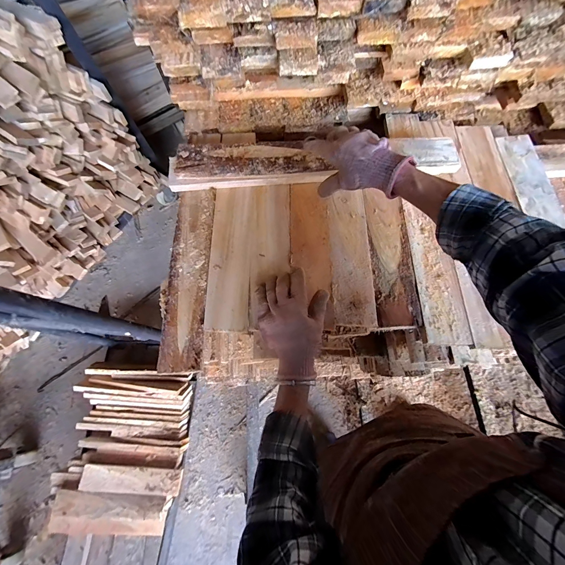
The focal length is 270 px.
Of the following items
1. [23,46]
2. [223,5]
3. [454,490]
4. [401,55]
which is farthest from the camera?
[23,46]

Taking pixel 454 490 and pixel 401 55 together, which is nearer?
pixel 454 490

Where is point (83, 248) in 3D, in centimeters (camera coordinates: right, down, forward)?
(-80.3, -13.9, 107.2)

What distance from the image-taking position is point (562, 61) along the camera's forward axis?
1.742 ft

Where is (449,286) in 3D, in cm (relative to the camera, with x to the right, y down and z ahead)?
(28.7, 0.7, 45.9)

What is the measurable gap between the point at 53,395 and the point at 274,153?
1406mm

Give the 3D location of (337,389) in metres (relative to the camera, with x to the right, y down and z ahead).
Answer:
(0.244, 0.474, 1.172)

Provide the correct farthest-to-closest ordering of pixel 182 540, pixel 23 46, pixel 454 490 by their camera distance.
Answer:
pixel 182 540 > pixel 23 46 > pixel 454 490

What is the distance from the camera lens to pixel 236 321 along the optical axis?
44.6cm

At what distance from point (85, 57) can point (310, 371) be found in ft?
3.813

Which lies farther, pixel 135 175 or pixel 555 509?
pixel 135 175

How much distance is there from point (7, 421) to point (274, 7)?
5.610 feet

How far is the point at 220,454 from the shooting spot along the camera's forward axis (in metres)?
1.102

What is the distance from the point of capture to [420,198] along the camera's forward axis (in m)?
0.350

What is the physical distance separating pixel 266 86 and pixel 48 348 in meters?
1.427

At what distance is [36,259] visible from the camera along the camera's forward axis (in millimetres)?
945

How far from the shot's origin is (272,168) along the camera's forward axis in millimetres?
509

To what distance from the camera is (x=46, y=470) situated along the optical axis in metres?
1.080

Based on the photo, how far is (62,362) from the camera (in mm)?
1227

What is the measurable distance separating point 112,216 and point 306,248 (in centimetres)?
106.8

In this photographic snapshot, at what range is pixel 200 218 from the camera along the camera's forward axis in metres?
0.514

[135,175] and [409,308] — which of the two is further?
[135,175]

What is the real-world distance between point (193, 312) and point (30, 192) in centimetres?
88.5
